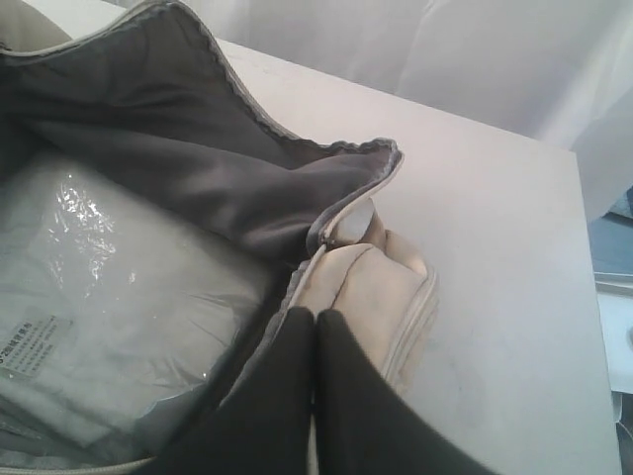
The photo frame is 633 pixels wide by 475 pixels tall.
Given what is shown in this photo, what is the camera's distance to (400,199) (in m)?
0.57

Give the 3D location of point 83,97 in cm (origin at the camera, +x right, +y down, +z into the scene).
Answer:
(-18.9, -9.6, 40.0)

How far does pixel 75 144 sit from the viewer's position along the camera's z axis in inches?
15.50

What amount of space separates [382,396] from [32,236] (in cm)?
37.4

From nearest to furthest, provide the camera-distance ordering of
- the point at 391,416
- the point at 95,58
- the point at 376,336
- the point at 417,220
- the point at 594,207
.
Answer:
the point at 391,416 → the point at 376,336 → the point at 95,58 → the point at 417,220 → the point at 594,207

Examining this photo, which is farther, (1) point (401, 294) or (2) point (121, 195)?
(2) point (121, 195)

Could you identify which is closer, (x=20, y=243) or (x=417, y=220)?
(x=20, y=243)

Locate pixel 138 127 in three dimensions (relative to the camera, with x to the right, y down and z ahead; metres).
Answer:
(-0.156, -0.079, 0.434)

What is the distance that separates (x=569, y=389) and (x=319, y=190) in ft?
1.05

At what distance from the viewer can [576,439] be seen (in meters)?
0.44

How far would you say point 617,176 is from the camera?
2.389 feet

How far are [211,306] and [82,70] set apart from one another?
21.0 cm

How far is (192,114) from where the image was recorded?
459 mm

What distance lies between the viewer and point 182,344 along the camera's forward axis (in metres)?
0.36

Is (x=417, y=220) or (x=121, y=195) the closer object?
(x=121, y=195)

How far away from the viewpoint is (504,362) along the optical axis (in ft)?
1.55

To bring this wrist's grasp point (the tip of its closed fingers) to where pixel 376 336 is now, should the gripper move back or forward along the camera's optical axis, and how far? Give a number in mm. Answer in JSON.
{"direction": "forward", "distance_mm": 189}

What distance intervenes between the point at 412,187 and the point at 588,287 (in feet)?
0.72

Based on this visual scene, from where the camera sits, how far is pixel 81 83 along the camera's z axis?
1.290ft

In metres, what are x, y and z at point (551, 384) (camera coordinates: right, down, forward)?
(0.224, 0.160, 0.467)

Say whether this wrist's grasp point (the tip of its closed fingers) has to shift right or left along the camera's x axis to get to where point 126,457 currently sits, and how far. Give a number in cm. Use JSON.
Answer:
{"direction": "left", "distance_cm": 11.9}

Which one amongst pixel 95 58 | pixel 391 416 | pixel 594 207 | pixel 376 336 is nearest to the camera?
pixel 391 416

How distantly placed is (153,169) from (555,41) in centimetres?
55.2

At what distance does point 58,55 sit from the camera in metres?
0.37

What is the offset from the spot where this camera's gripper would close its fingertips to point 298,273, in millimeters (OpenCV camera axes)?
(-11, 5, 196)

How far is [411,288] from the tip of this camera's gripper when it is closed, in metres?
0.22
